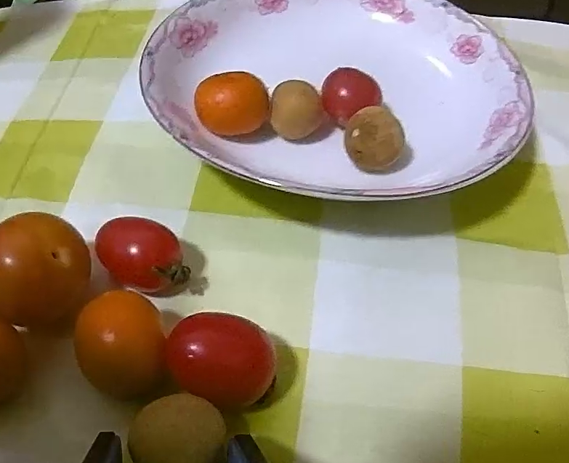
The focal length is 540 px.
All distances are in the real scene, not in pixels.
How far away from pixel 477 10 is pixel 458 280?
0.212 metres

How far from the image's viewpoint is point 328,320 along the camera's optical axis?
0.196m

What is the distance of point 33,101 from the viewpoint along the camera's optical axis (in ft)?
0.905

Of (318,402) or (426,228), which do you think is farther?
(426,228)

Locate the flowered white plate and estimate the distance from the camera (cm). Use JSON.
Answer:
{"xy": [423, 35], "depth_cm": 28.7}

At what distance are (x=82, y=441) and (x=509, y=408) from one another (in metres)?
0.151

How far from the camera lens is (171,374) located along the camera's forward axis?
0.162 m

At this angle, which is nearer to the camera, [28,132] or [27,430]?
[27,430]

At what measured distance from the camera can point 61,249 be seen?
0.569 ft

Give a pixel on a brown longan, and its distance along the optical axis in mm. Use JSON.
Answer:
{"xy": [177, 448], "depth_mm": 142}

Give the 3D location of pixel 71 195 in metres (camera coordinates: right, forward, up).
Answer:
(-0.095, 0.231, 0.018)

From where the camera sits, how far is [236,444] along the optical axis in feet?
0.404

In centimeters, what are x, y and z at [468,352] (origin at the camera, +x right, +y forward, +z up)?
(6.9, 18.8, -4.2)

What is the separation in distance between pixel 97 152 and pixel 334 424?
0.548ft

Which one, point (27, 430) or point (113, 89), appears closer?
point (27, 430)

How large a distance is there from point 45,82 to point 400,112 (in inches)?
7.74

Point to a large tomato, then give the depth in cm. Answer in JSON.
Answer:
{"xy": [32, 268], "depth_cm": 16.6}

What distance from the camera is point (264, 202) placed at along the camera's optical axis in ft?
0.755

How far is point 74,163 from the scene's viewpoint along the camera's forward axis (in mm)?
244

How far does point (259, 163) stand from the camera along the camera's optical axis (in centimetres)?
23.2
